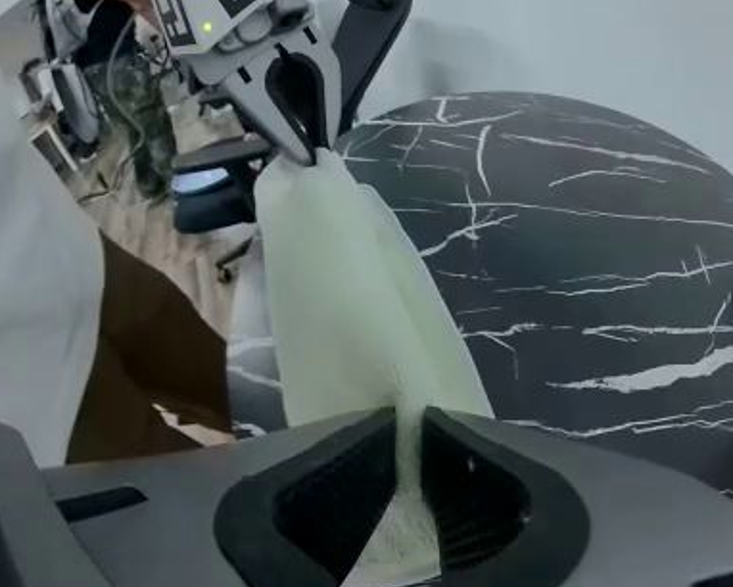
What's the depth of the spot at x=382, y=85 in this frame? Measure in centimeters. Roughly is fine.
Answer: 117 centimeters, roughly.
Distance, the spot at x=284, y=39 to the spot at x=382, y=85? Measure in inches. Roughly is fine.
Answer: Close to 50 inches.
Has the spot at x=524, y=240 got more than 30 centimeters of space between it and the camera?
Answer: no
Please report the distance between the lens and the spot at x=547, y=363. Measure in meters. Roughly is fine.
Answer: Depth: 0.18 meters.
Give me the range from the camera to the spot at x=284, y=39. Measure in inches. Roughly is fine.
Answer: Depth: 7 inches.
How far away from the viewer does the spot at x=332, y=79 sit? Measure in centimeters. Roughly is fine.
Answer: About 21 centimeters from the camera.
